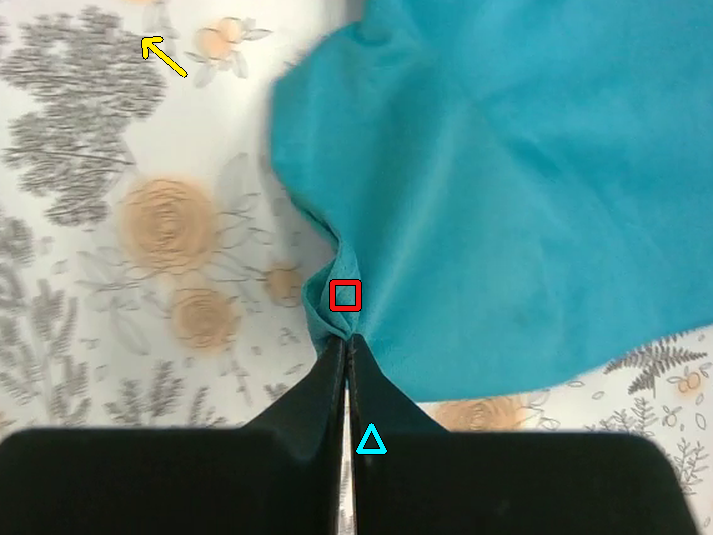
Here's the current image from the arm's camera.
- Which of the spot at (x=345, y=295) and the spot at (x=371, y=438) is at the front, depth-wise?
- the spot at (x=371, y=438)
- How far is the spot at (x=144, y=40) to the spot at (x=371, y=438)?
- 19.3 cm
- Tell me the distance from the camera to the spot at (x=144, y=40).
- 19.8 cm
